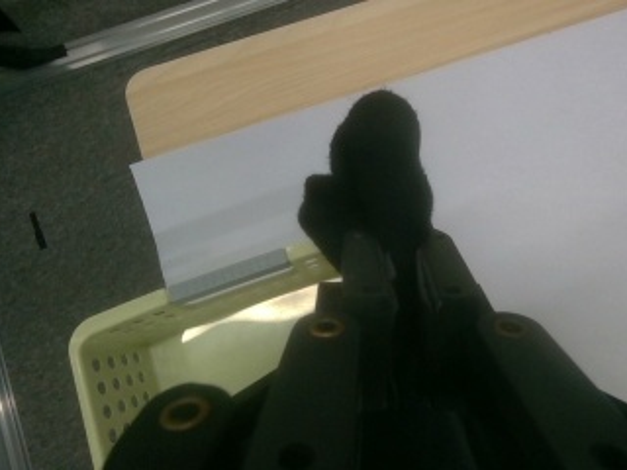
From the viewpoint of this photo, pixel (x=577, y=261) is 34.1 cm away.
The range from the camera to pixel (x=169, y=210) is 37.7 cm.
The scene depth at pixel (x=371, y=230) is 11.2 cm.
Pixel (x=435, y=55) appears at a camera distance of 40.8 cm.
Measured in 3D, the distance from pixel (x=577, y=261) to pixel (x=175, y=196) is 34.8 cm.
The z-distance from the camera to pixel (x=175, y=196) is 37.8 cm.
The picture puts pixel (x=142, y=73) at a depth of 42.7 cm.
